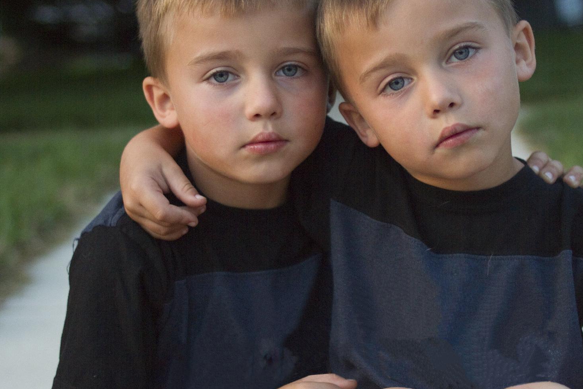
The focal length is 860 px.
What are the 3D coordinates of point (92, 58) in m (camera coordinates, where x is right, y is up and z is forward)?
(-4.34, 2.97, 19.05)

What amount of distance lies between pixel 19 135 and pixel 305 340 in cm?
636

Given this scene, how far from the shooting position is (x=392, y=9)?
1462 millimetres

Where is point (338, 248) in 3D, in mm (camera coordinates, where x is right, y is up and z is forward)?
(86, -99, 1584)

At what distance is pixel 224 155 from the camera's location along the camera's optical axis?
5.02 ft

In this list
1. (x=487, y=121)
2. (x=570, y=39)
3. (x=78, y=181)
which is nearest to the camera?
(x=487, y=121)

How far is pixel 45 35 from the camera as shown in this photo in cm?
1662

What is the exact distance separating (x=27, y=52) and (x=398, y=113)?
17.3 m

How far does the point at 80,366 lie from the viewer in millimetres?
1384

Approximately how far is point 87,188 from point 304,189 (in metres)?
2.97

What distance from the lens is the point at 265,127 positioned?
59.1 inches

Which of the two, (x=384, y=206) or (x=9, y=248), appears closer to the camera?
(x=384, y=206)

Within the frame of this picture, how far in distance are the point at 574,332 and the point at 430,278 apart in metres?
0.25

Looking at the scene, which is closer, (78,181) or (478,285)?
(478,285)

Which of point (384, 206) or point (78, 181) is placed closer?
point (384, 206)

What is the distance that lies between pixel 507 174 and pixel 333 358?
1.50 feet

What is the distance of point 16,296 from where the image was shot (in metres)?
3.04

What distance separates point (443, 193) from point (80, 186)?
320 centimetres

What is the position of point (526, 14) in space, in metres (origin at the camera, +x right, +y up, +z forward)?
(3.89, 2.98, 14.33)

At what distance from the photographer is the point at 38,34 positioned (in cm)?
1656

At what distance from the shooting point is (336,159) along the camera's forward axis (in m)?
1.67

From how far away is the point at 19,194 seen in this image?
4.07m

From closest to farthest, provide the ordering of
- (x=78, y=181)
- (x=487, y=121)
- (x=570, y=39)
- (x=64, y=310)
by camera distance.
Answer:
(x=487, y=121)
(x=64, y=310)
(x=78, y=181)
(x=570, y=39)
